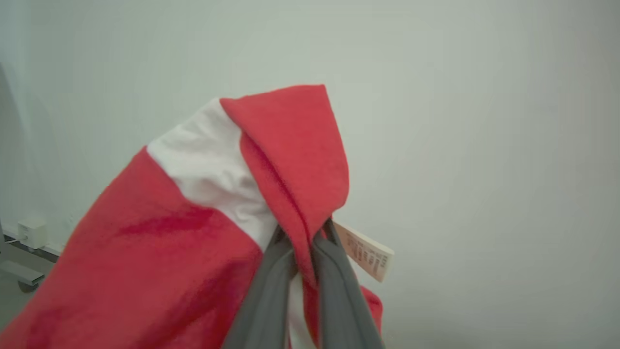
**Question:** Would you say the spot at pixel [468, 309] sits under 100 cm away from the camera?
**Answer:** Yes.

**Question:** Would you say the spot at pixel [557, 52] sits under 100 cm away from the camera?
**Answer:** Yes.

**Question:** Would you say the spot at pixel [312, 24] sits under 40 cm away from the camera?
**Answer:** No.

